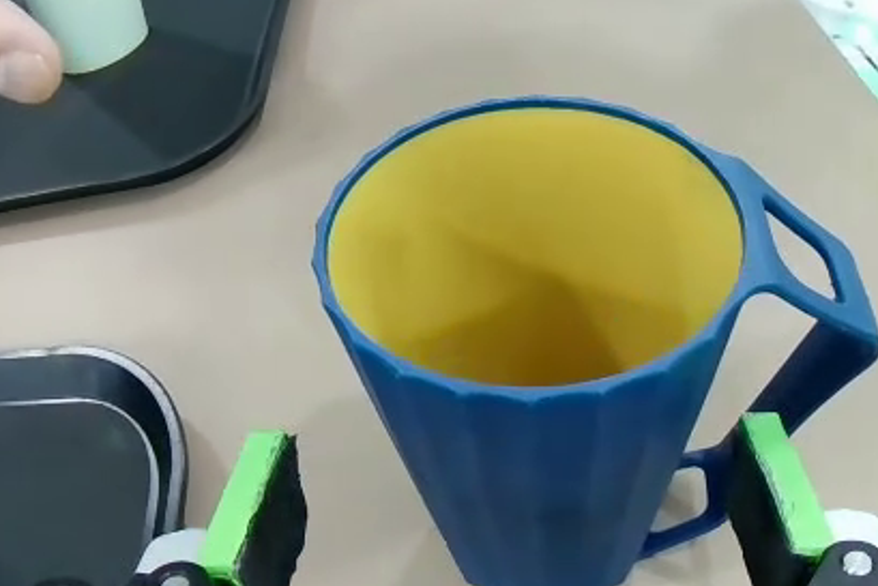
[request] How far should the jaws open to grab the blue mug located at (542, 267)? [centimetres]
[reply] 8.8 centimetres
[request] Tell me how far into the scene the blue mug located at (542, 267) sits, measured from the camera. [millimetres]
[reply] 186 millimetres
